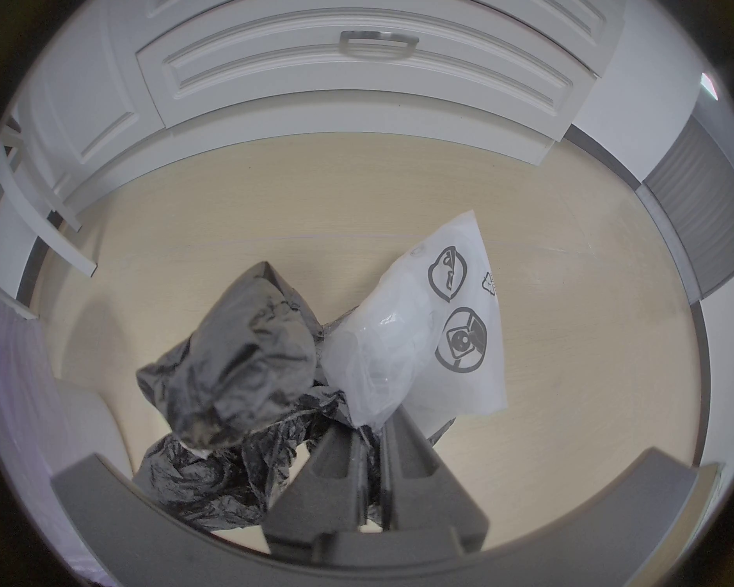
Find the depth of the surface at (295, 273). Reply in plain English. -> Depth: 7.4 inches.
What's the camera depth reading for the surface at (302, 251)? Reply in plain English. -> 7.8 inches, roughly.
the camera and the surface at (340, 124) less than 6 inches apart? -> nope
Distance, the surface at (495, 160) to the surface at (204, 216)? Reply in plain English. -> About 20.0 inches apart.
What's the distance to the surface at (281, 234) from the camera position? Reply in plain English. -> 8.1 inches from the camera.
Let me know the depth of the surface at (294, 262). Reply in plain English. -> Close to 7.6 inches.
